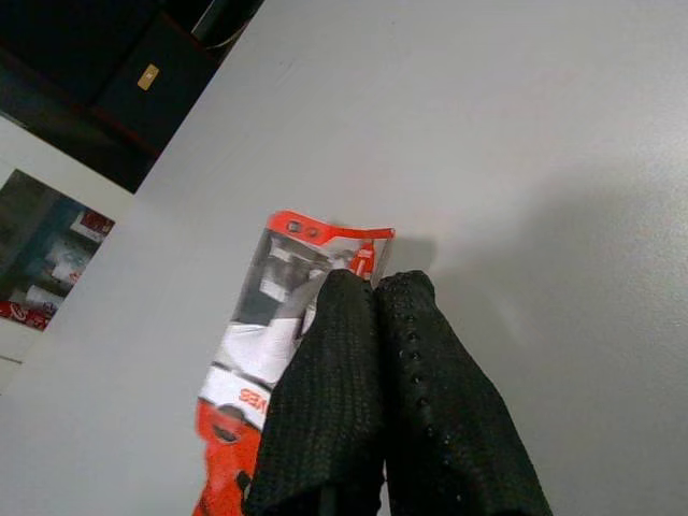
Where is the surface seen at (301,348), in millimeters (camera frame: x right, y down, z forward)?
(-6, 15, 70)

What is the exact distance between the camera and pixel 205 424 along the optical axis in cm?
13.3

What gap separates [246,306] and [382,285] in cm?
6.4

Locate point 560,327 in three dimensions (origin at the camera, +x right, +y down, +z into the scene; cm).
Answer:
(5.1, 1.7, 9.9)

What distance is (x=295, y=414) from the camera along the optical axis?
0.192ft

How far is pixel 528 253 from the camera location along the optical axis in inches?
4.48

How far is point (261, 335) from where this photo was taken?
5.29 inches

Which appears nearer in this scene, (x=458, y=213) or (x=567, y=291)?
(x=567, y=291)

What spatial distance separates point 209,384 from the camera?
5.33 inches

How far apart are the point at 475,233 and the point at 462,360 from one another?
7.1 centimetres

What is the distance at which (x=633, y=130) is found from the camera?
0.110 metres

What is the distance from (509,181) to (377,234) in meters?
0.043

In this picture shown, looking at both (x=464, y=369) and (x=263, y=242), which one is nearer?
(x=464, y=369)

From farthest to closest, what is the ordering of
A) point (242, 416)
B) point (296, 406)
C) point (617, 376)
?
1. point (242, 416)
2. point (617, 376)
3. point (296, 406)

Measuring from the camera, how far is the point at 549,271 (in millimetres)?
107

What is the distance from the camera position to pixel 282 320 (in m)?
0.136

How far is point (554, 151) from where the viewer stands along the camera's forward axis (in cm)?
12.4

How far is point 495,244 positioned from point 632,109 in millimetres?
49

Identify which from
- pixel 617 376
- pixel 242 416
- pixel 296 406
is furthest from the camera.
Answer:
pixel 242 416

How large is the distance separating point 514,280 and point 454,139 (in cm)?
6.6

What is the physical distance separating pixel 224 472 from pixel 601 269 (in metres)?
0.114

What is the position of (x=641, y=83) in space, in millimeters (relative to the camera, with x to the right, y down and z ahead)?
(80, -45, 114)

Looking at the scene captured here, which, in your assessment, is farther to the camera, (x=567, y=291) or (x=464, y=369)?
(x=567, y=291)
